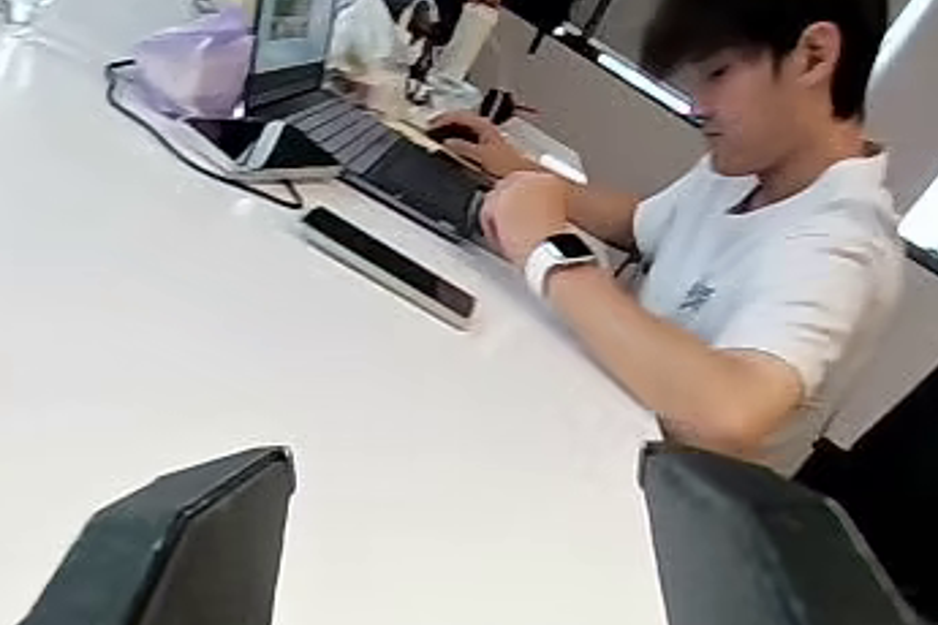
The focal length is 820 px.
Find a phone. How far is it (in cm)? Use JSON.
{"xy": [338, 237], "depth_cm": 62.4}
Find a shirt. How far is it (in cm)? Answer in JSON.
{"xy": [792, 278], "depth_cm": 78.2}
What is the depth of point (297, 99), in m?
0.914
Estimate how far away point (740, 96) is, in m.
0.846
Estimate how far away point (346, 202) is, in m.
0.739
